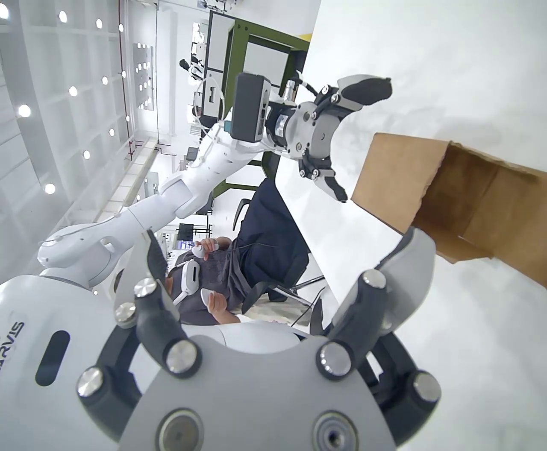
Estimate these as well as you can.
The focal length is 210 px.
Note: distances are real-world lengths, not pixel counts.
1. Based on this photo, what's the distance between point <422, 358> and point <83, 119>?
~678.6 centimeters
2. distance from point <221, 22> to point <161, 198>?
~146.8 centimeters
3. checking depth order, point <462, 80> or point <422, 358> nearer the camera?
Point <462, 80>
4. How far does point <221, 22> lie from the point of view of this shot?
~127.5 centimeters
